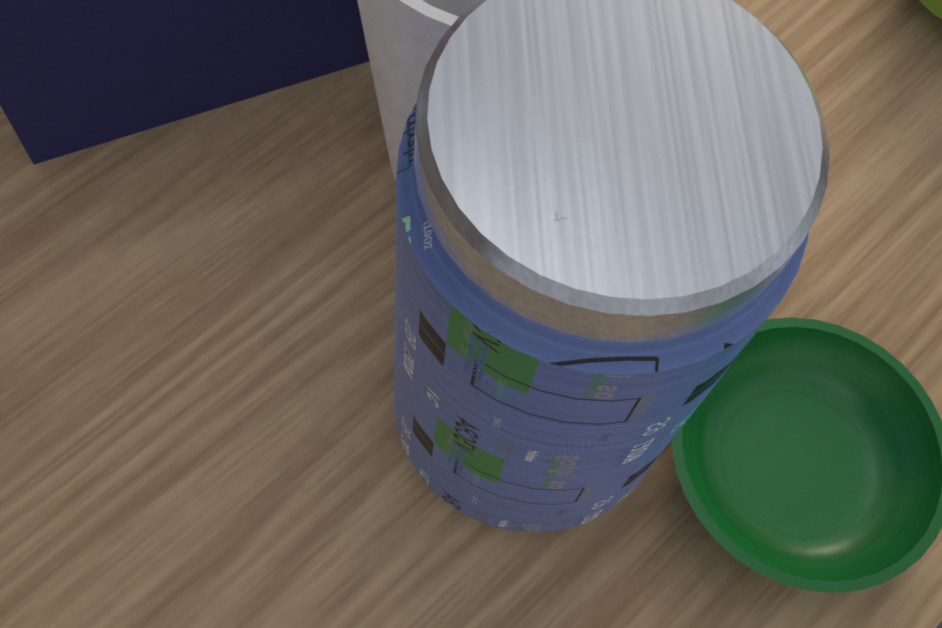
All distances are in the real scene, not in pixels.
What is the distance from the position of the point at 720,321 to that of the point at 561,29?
5.9cm

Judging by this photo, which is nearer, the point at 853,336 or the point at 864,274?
the point at 853,336

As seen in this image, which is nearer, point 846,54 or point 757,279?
point 757,279

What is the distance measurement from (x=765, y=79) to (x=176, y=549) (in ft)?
0.65

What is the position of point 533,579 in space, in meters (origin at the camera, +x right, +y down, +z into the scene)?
(0.017, 0.073, 0.300)

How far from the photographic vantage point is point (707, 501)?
30.2 centimetres

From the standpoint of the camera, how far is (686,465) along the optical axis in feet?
0.98

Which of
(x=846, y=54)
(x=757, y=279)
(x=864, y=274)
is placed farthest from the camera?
(x=846, y=54)

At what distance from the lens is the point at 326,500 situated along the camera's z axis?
12.01 inches

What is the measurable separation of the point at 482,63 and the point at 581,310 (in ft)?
0.16

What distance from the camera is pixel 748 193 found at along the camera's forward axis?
0.18 meters

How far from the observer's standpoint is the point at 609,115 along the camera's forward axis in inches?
7.33

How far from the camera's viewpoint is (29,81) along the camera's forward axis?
1.015 feet

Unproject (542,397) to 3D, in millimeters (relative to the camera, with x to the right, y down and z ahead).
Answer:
(13, 16, 204)

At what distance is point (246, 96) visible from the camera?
356 mm

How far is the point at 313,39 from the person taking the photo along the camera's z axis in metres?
0.34

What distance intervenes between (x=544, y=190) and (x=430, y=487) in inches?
5.61
